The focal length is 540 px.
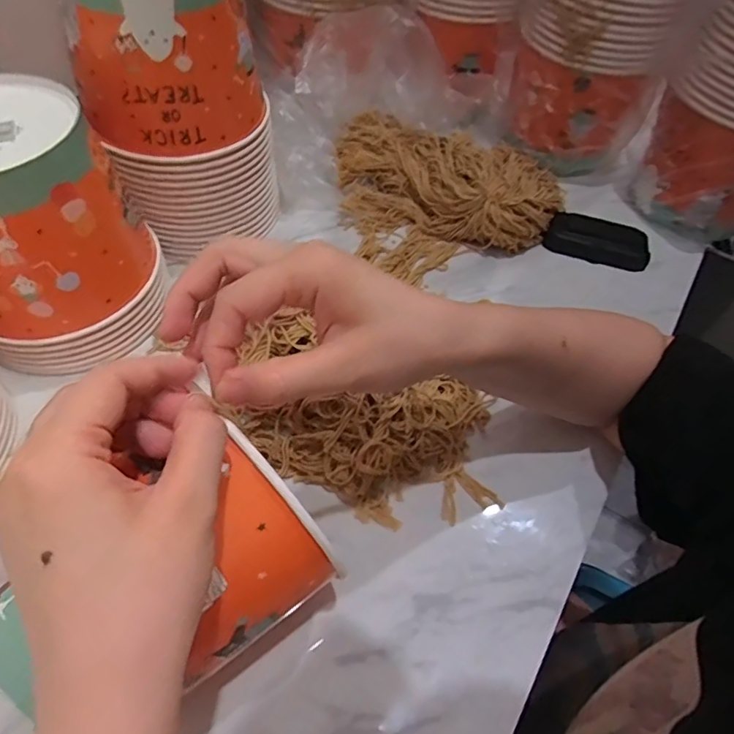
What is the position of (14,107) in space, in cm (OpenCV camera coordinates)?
(-24.9, -18.3, 37.8)

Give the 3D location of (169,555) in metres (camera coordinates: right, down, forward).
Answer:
(-0.068, 0.065, 0.185)

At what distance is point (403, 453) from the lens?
40.6cm

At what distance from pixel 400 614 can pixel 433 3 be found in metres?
0.62

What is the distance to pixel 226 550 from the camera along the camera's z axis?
24.5 centimetres

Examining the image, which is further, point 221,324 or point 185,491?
point 221,324

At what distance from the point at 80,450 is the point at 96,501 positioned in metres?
0.02

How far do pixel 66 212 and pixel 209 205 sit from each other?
15.6cm

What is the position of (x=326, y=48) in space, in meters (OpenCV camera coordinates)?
(-0.042, -0.329, 0.554)

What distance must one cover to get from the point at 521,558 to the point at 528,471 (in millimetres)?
73

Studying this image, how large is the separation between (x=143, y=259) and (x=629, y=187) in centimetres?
53.9

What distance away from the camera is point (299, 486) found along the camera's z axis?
40.6 centimetres

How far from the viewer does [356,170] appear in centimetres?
59.8

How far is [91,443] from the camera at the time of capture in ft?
0.62

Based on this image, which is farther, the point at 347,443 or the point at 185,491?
the point at 347,443

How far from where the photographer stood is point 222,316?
0.793ft

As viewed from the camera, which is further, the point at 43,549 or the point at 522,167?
the point at 522,167

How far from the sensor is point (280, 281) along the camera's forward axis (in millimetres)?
240

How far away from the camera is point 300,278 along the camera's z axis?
23.8 centimetres

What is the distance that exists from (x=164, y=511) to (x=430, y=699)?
236 millimetres

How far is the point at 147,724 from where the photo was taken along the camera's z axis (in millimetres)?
173

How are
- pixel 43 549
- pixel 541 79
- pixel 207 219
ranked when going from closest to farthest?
pixel 43 549
pixel 207 219
pixel 541 79

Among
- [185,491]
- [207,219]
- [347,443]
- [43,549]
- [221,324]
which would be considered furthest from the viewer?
[207,219]
